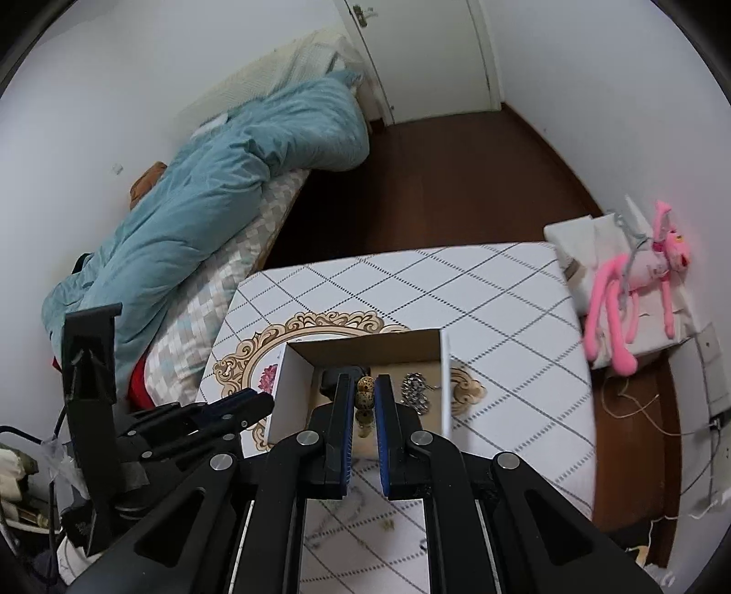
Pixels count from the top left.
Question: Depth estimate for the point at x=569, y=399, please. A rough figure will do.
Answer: approximately 9 inches

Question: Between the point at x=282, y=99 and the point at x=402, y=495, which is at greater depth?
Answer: the point at x=282, y=99

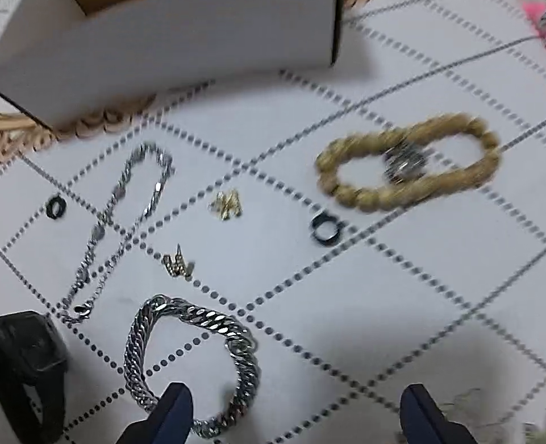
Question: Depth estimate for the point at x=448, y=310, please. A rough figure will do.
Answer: approximately 6 inches

